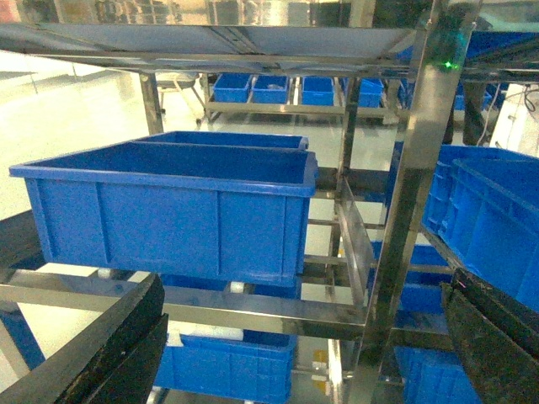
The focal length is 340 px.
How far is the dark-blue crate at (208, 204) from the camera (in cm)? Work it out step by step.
Real span ≈ 43.7 cm
Endpoints: (27, 188), (307, 213)
Apparent span = √((307 - 27)² + (213 - 188)²) = 281 px
Depth = focal length × real span / apparent span = 340 × 43.7 / 281 = 52.9 cm
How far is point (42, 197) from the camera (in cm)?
53.2
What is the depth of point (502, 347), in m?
0.078
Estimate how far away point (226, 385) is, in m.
0.781
